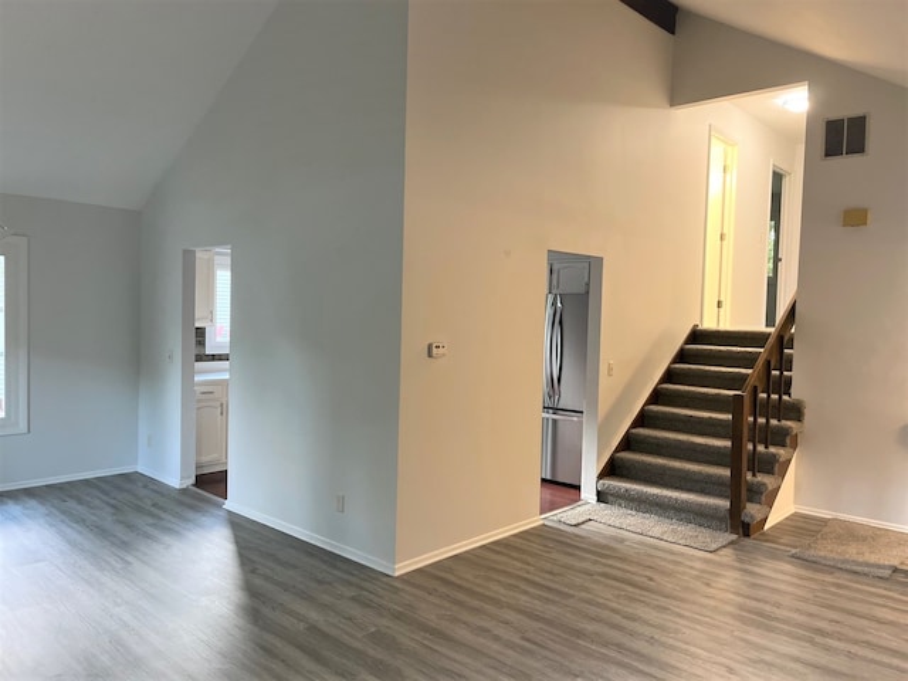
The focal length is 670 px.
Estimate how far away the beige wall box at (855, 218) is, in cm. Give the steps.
Edges: (841, 217), (868, 217)
Real size ~ 19.8 cm
Size in the image = 868 - 841 = 27 px
Depth = focal length * real size / size in the image = 670 * 19.8 / 27 = 491.3 cm
